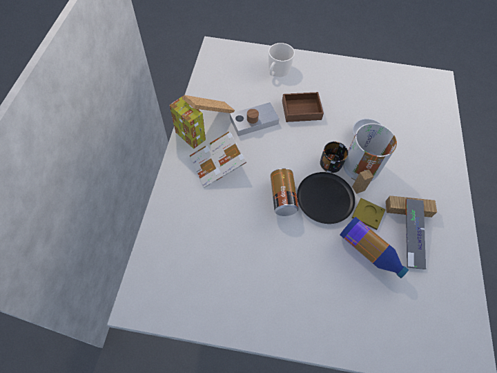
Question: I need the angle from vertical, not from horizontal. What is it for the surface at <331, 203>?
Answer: 90 degrees

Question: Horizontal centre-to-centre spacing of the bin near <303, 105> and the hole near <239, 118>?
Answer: 21.4 centimetres

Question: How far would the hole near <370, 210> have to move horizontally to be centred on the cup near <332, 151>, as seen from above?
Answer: 18.7 centimetres

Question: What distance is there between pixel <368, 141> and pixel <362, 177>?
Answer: 14.8 centimetres

